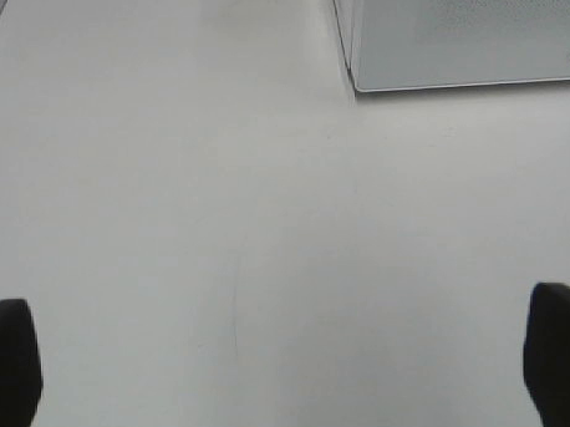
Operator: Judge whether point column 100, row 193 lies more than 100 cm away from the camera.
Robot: no
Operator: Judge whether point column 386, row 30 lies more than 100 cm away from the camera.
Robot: no
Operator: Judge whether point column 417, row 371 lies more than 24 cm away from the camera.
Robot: yes
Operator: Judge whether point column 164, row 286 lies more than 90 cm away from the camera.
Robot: no
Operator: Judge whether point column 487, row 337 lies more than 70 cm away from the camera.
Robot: no
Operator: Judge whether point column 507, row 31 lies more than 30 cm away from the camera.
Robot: yes
